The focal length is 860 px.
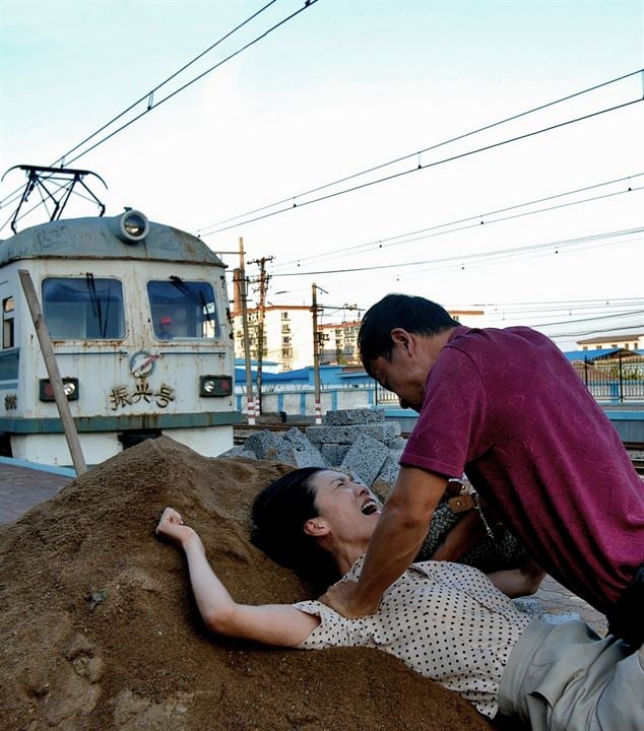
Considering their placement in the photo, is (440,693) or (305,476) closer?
(440,693)

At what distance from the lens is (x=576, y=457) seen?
2193mm

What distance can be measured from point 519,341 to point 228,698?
3.92 ft

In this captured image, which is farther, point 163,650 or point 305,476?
point 305,476

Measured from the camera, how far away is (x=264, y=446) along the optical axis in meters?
8.70

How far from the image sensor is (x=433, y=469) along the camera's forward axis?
6.73ft

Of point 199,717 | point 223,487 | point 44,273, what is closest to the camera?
point 199,717

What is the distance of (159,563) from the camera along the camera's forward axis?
269cm

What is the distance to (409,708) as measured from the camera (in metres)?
2.28

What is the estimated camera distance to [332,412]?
10.2 metres

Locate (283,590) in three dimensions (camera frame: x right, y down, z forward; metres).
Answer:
(-0.13, 0.74, 2.84)

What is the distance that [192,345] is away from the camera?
10109 millimetres

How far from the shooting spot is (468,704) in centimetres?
239

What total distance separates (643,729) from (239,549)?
55.1 inches

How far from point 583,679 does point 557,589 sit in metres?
2.73

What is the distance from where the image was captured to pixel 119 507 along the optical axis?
291cm

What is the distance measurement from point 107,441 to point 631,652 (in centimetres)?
790

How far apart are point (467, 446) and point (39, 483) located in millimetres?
6179

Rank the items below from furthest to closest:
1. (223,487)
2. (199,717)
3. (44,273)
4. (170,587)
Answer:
(44,273) → (223,487) → (170,587) → (199,717)

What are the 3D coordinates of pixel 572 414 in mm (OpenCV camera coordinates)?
(651, 128, 2230)

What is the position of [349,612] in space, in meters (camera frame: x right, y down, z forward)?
(0.08, 0.72, 2.51)

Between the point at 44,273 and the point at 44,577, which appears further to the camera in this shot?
the point at 44,273

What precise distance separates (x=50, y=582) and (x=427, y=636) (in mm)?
1146
